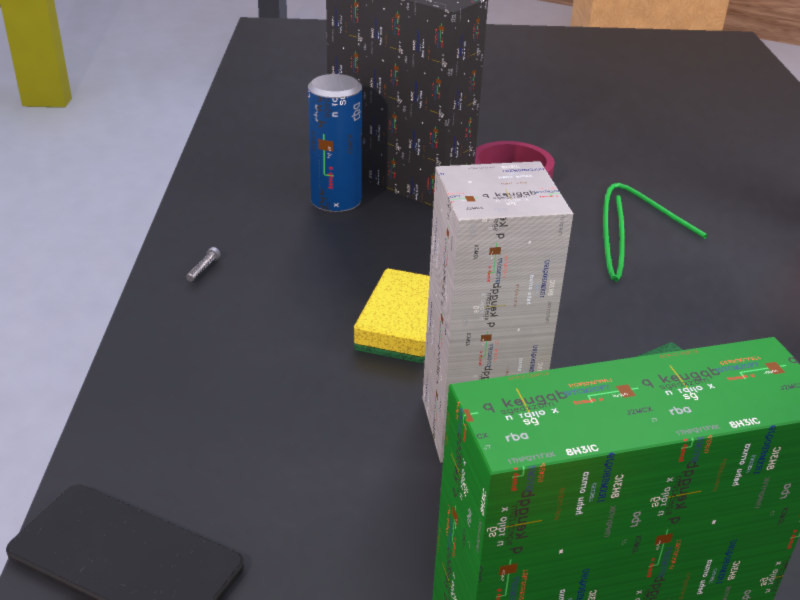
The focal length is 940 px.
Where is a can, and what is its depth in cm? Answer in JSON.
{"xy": [335, 142], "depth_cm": 92.6}
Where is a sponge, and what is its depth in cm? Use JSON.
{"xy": [395, 317], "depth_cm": 78.4}
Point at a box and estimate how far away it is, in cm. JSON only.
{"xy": [492, 277], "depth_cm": 59.3}
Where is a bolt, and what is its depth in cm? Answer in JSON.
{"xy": [204, 263], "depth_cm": 87.4}
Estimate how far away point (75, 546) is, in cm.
59.8
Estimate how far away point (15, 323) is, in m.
2.07
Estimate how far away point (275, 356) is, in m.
0.78
